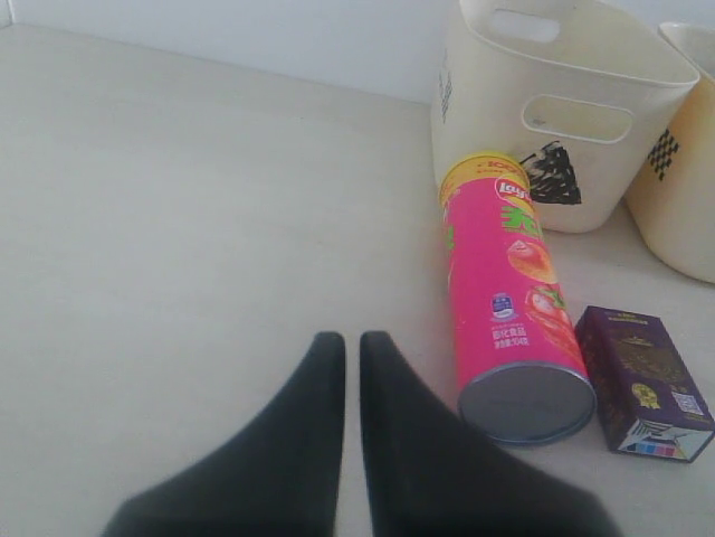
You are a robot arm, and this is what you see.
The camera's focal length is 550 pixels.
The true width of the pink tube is 63 millimetres.
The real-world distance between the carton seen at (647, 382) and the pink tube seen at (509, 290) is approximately 88 millimetres.
